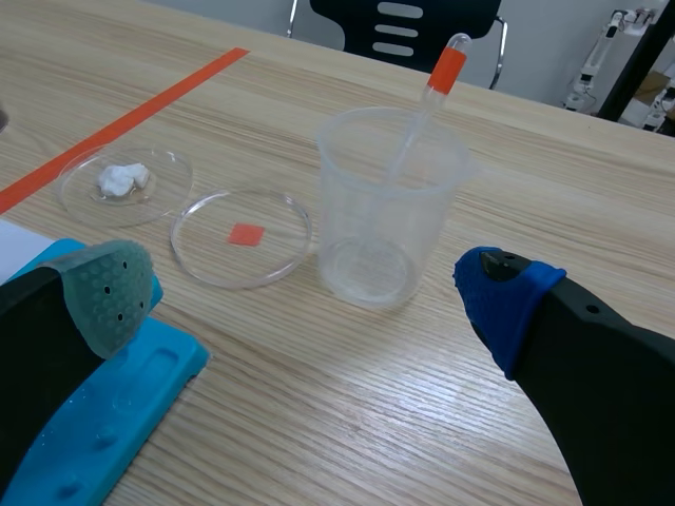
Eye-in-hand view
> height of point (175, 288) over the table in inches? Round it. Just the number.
0
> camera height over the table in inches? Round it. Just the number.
8
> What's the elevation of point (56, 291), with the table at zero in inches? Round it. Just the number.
5
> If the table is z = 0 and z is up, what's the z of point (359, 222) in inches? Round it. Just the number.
3
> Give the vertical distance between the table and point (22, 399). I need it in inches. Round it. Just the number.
5
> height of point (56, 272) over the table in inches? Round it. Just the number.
5
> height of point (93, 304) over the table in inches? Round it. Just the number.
5
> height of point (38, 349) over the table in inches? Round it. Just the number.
5
